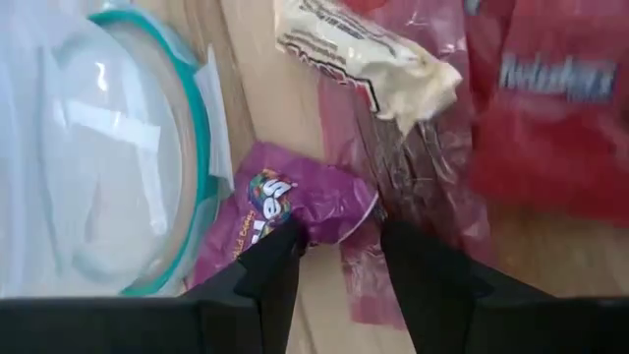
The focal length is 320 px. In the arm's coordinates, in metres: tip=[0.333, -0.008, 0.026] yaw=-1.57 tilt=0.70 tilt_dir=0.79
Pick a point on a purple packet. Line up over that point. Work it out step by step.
Purple packet: at (296, 203)
Where the gripper would land: (357, 232)
Offset right in the image ≈ -0.021 m
Offset up in the image ≈ 0.011 m
Image right, in the arm's axes = (cos(yaw), sin(yaw)) = (cos(-1.57), sin(-1.57)) = (0.001, -1.000)
Image up, in the arm's axes = (-sin(yaw), cos(yaw)) = (1.000, 0.001)
Move = offset right × image right + offset up × image up = -0.021 × (0.001, -1.000) + 0.011 × (1.000, 0.001) = (0.011, 0.021) m
Target = tip + move = (0.333, -0.008) + (0.011, 0.021) = (0.344, 0.013) m
Distance to move = √(0.011² + 0.021²) = 0.024 m
Lined up before moving (within 0.02 m)? 0.024 ≥ 0.02, so no
